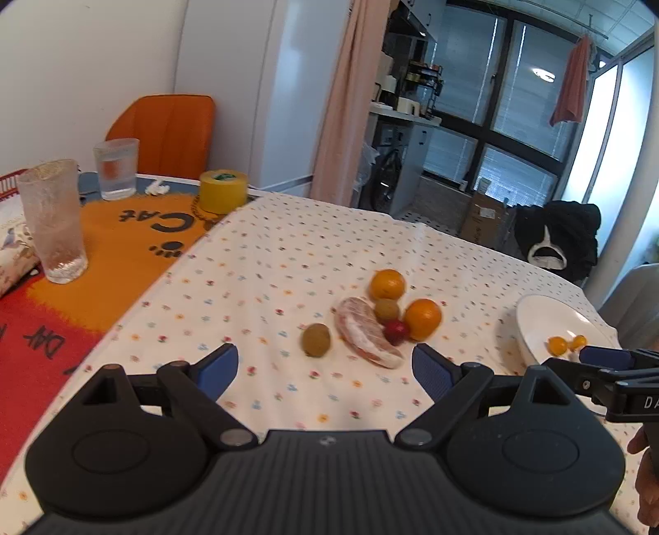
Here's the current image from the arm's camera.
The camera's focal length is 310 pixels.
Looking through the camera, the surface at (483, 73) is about 7 feet away.
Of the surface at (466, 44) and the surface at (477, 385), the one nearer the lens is the surface at (477, 385).
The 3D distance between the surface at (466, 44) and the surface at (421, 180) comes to 5 feet.
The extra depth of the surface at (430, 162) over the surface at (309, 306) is 8 feet.
